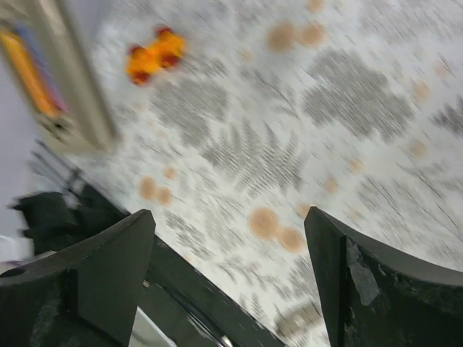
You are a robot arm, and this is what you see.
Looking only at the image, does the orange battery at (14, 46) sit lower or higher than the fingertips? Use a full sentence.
In the image, the orange battery at (14, 46) appears higher than the fingertips.
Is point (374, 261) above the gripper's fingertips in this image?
No.
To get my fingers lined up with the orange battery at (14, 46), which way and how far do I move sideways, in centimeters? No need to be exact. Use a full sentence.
Measured sideways from the fingers, the position of the orange battery at (14, 46) is 10 centimetres to the left.
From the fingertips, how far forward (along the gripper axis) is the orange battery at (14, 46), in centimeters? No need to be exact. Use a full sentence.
Along where the gripper points, the separation between its tips and the orange battery at (14, 46) is 6 centimetres.
